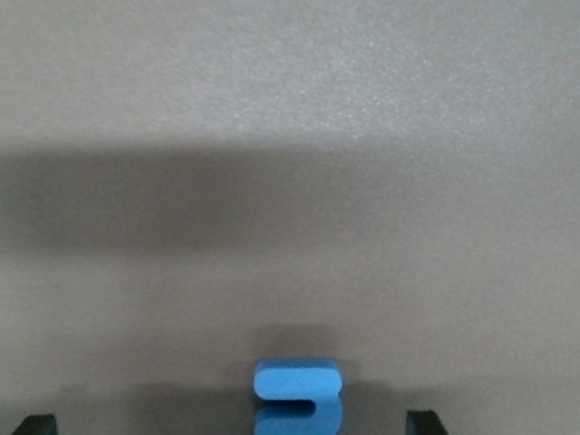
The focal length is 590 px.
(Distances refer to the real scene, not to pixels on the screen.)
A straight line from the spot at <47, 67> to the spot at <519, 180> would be 131 mm long.
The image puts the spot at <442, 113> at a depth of 160 mm.
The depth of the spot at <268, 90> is 156 mm.
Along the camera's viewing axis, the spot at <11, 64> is 152 mm out.
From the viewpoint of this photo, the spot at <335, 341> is 166 mm away.
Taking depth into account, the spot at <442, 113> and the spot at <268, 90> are 47 mm apart.
